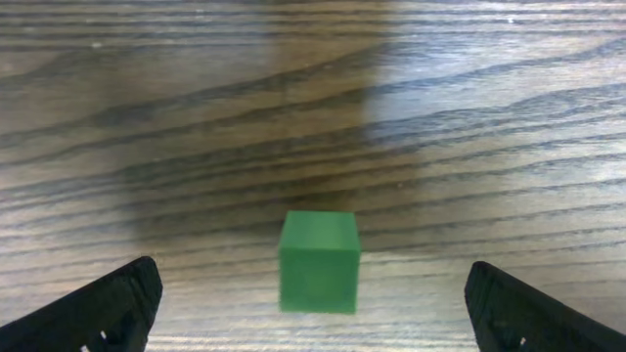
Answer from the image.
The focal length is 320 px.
Question: The gripper tips — how far from the green cube at [320, 263]?
Answer: Around 4 mm to the green cube at [320, 263].

